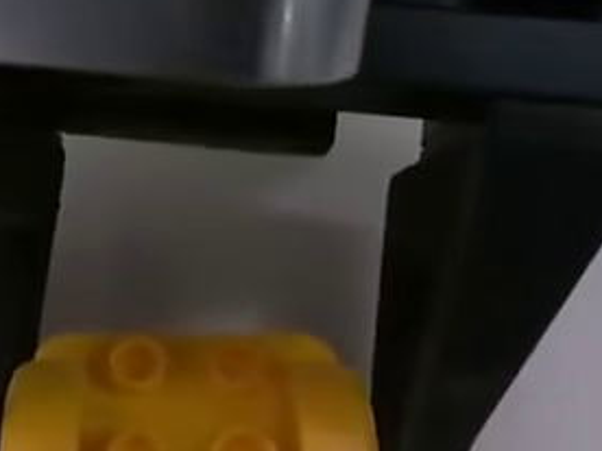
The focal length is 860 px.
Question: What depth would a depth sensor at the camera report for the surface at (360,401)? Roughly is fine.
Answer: Roughly 12 cm.

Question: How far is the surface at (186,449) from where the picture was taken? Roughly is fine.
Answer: Roughly 11 cm.

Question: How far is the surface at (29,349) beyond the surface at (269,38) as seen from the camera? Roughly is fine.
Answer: Roughly 7 cm.

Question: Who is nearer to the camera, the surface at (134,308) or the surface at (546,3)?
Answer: The surface at (546,3).

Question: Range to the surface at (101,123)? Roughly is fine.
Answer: Roughly 14 cm.

